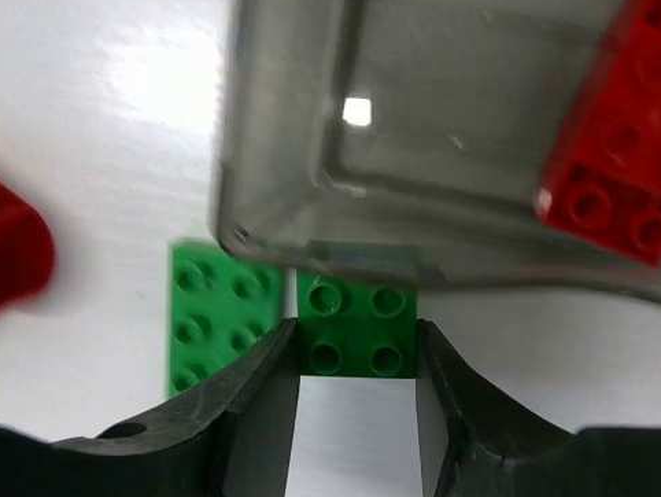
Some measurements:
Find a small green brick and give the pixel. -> 355,331
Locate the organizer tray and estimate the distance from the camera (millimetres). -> 503,273, 149mm
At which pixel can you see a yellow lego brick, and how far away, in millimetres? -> I can't tell, because I don't see any yellow lego brick.
